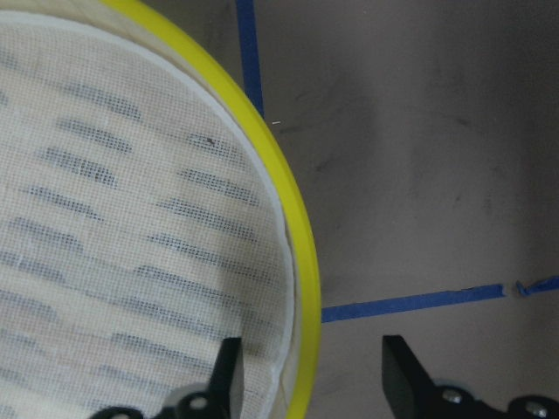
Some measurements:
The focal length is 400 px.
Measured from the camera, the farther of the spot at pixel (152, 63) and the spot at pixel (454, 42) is the spot at pixel (454, 42).
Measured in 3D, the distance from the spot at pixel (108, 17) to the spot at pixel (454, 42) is 19.6 centimetres.
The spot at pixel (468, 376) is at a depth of 27.7 centimetres.
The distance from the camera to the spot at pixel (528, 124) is 25.8 centimetres.
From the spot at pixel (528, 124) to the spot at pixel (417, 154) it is 7.7 centimetres.
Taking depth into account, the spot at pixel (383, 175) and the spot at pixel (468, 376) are 15.4 centimetres apart.
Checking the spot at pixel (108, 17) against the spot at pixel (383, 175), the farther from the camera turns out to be the spot at pixel (383, 175).
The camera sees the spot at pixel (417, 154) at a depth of 25.2 centimetres.
